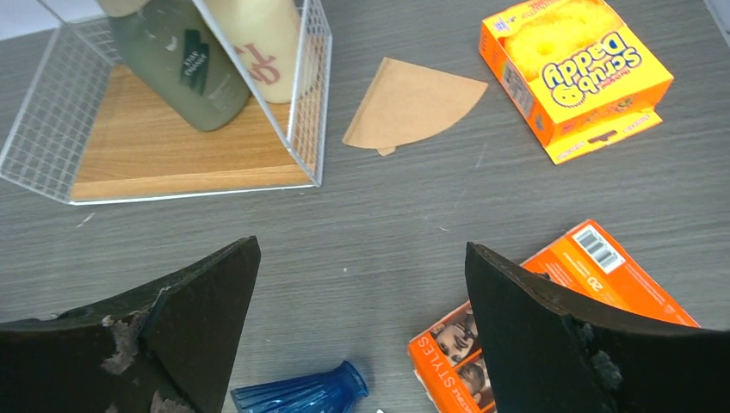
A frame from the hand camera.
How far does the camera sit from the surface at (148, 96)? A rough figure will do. about 18 in
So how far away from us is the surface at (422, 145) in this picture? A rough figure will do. about 14 in
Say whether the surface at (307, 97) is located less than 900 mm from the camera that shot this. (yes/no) yes
